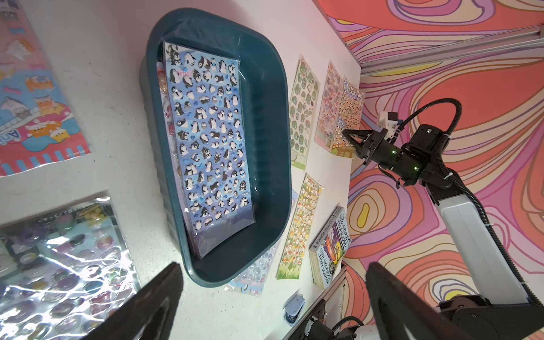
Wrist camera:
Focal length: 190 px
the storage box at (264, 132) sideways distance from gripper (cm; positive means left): 1.2
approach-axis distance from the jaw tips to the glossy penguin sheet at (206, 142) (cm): 16.1
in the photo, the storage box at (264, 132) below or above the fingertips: above
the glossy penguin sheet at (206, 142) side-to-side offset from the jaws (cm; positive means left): 8.2
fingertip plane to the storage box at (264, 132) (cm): 21.0
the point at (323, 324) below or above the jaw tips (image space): below
